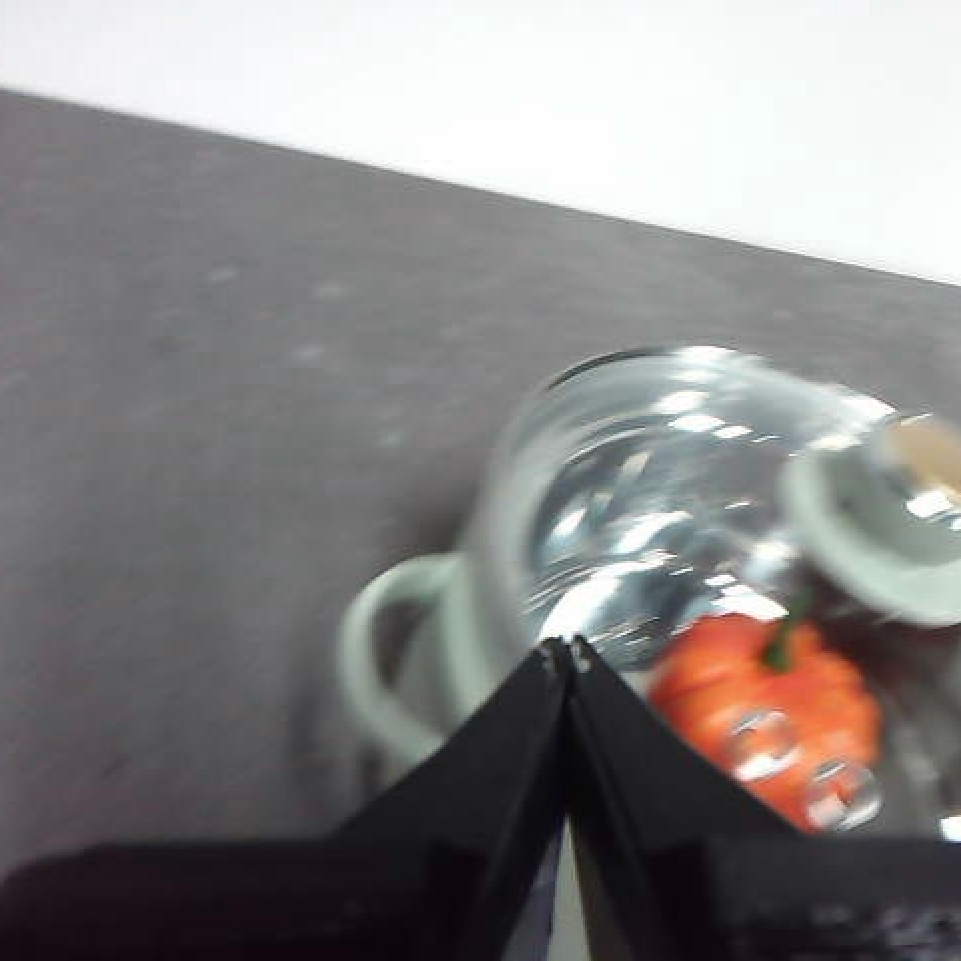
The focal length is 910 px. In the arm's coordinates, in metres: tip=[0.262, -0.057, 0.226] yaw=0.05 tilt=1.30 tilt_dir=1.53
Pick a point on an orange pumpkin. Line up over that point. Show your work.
Orange pumpkin: at (767, 701)
Spot straight below the gripper: below the picture
Gap right in the picture ≈ 0.106 m
Gap up in the picture ≈ 0.106 m
Picture right, in the arm's axes = (cos(yaw), sin(yaw)) = (cos(0.05), sin(0.05)) = (0.999, 0.050)
Picture up, in the arm's axes = (-sin(yaw), cos(yaw)) = (-0.050, 0.999)
Move = gap right * picture right + gap up * picture up = 0.106 * (0.999, 0.050) + 0.106 * (-0.050, 0.999) = (0.101, 0.111) m
New position = tip + move = (0.262, -0.057) + (0.101, 0.111) = (0.363, 0.054) m
Length of the move = sqrt(0.101^2 + 0.111^2) = 0.150 m
Lined up before the move (within 0.02 m)? 0.150 >= 0.02, so no
